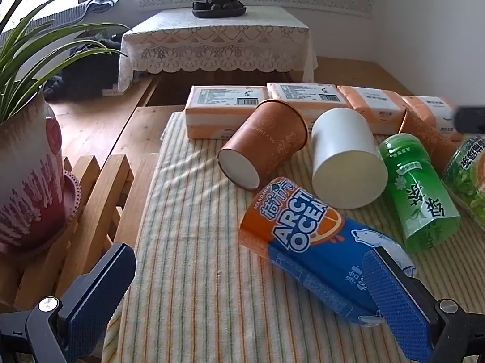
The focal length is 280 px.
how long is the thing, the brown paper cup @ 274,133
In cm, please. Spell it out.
Ten centimetres
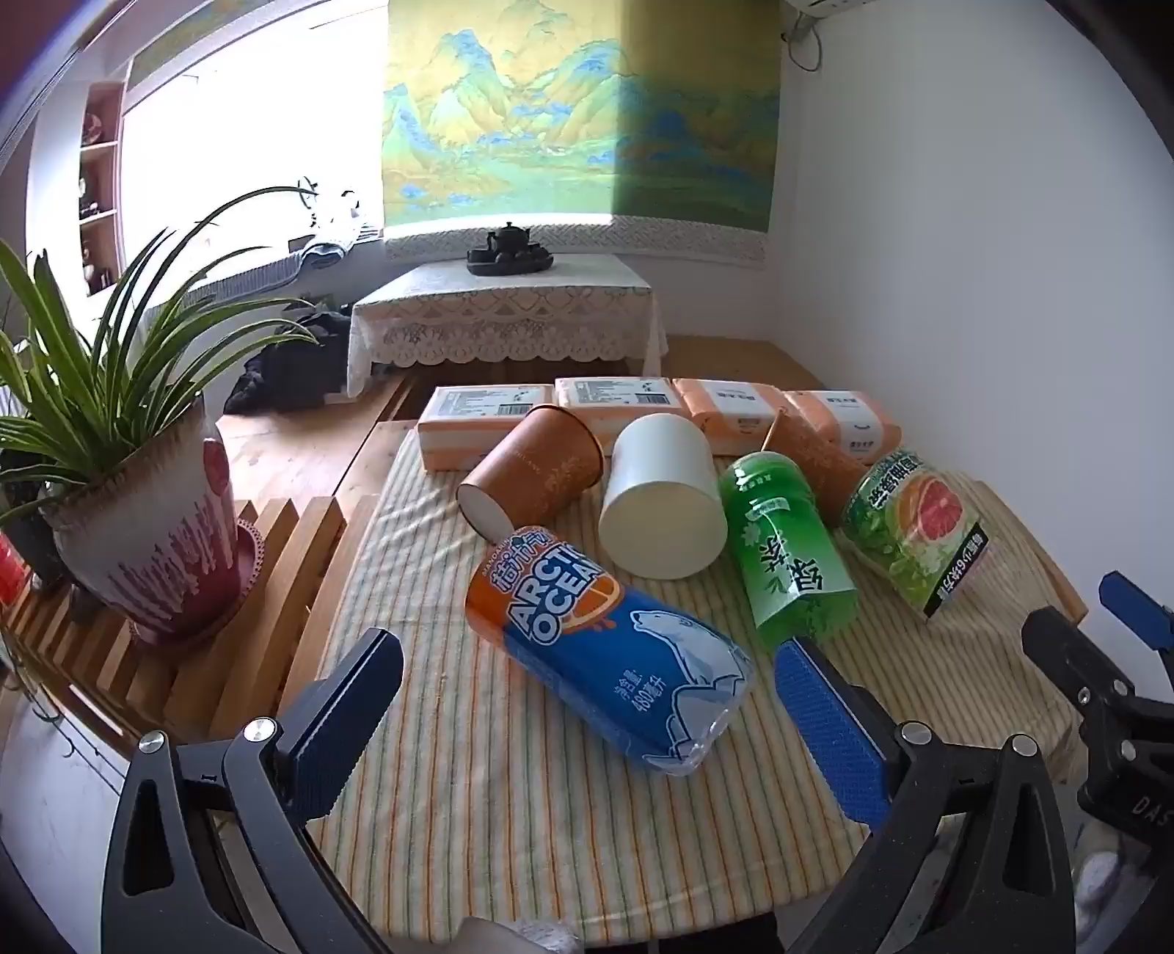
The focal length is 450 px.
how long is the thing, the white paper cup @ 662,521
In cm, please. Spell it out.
Eleven centimetres
